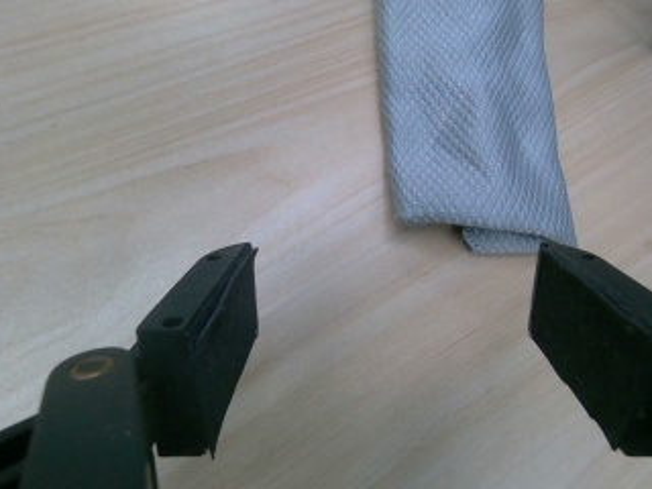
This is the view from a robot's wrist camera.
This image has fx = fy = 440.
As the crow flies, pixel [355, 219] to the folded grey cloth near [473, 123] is 0.055 m.
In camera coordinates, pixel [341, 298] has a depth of 0.148 m.
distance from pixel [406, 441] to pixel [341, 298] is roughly 0.050 m
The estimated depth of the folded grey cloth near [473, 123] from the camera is 0.157 m.
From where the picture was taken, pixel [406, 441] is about 0.138 m away.
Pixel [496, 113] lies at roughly 0.158 m from the camera.
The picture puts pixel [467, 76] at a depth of 0.163 m.
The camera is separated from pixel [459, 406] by 0.144 m.
